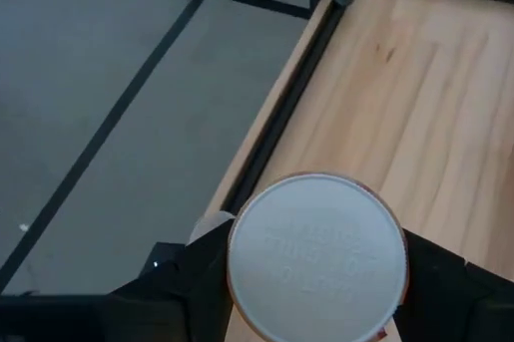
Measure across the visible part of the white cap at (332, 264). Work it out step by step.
True size ≈ 4.5 cm
Opposite edges: (228, 264), (406, 264)
Size in pixels = 406 - 228 = 178 px
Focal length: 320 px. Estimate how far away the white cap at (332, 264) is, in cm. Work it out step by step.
Depth = focal length × true size / size in pixels = 320 × 4.5 / 178 = 8.1 cm
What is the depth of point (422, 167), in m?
0.357
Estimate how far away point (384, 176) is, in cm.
35.8
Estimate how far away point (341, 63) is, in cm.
42.0
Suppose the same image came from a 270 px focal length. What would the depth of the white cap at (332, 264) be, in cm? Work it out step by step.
Depth = focal length × true size / size in pixels = 270 × 4.5 / 178 = 6.8 cm
